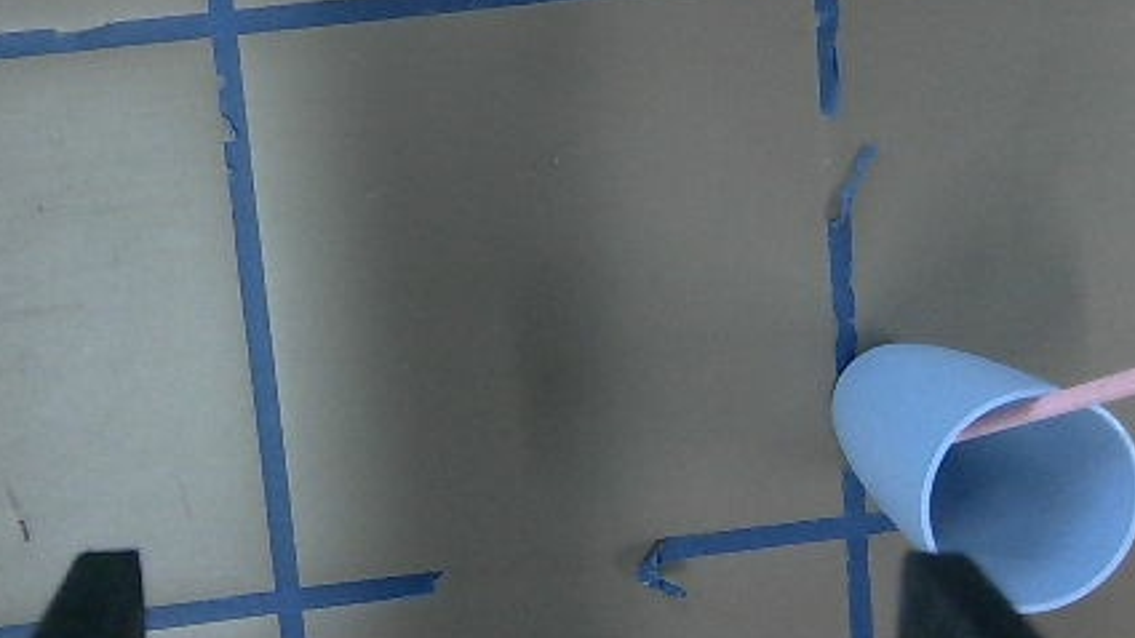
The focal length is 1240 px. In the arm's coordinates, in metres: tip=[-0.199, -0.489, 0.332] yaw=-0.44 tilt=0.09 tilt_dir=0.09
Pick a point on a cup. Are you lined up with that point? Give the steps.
Cup: at (1040, 500)
Spot straight below the gripper: (390, 226)
Error right in the picture ~ 0.237 m
Error up in the picture ~ -0.102 m
Picture right, in the arm's axes = (cos(yaw), sin(yaw)) = (cos(-0.44), sin(-0.44)) = (0.905, -0.426)
Picture up, in the arm's axes = (-sin(yaw), cos(yaw)) = (0.426, 0.905)
Move = error right * picture right + error up * picture up = 0.237 * (0.905, -0.426) + (-0.102) * (0.426, 0.905) = (0.171, -0.193) m
Goal = tip + move = (-0.199, -0.489) + (0.171, -0.193) = (-0.028, -0.682) m
Distance to move = sqrt(0.171**2 + (-0.193)**2) = 0.258 m
Lined up (within 0.02 m)? 0.258 >= 0.02, so no
